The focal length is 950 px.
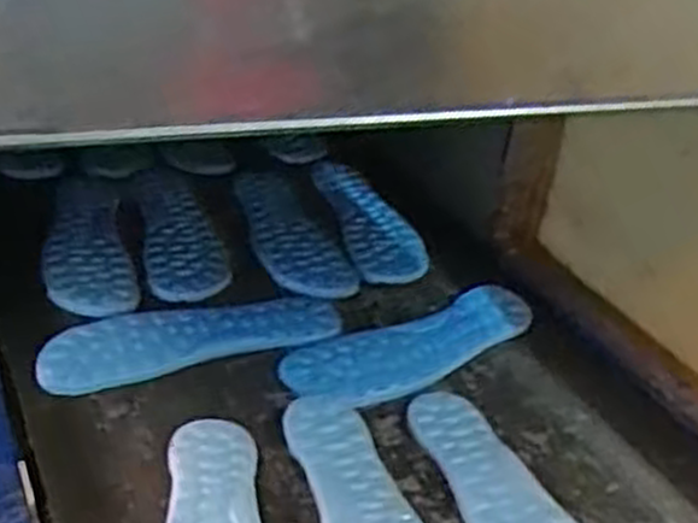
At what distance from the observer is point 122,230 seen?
3.048 feet

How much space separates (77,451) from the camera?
67.6 centimetres

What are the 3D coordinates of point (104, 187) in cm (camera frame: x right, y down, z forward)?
(-26.2, -7.9, 100.7)

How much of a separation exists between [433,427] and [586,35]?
33.0cm

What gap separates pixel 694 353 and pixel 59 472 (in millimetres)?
528

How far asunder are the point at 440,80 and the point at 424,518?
12.50 inches

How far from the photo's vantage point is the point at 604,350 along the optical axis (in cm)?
85.1

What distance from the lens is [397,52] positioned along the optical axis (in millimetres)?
495

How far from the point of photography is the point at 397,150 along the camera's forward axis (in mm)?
1070

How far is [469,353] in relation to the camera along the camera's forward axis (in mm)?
841

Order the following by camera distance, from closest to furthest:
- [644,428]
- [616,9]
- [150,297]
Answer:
[616,9] → [644,428] → [150,297]

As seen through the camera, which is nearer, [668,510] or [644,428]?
[668,510]

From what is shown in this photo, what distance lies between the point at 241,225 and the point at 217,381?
0.241 meters

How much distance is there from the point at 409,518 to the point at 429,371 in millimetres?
177

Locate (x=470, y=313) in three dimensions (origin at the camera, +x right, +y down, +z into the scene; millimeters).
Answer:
(112, 48, 882)

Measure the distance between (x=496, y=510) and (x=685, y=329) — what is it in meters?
0.272

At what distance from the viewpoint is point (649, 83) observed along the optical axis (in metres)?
0.578

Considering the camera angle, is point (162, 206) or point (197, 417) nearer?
point (197, 417)

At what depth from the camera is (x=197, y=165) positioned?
41.82 inches

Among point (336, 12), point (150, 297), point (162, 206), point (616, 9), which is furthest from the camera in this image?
point (162, 206)

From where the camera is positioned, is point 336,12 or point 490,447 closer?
point 336,12

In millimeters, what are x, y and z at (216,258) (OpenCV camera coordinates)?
(-127, -3, 908)

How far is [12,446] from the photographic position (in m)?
0.673
